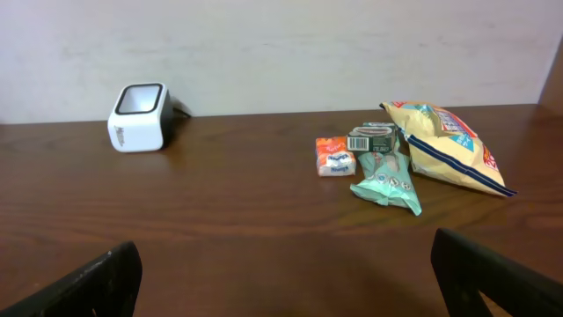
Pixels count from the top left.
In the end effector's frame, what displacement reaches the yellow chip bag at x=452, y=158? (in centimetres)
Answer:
right 21.1 cm, then down 7.4 cm, then forward 24.6 cm
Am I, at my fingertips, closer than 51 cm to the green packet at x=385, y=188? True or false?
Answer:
true
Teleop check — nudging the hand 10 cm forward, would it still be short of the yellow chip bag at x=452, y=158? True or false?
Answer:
true
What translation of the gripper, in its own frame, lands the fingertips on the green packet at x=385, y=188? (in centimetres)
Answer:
right 12.5 cm, then down 10.3 cm, then forward 22.1 cm
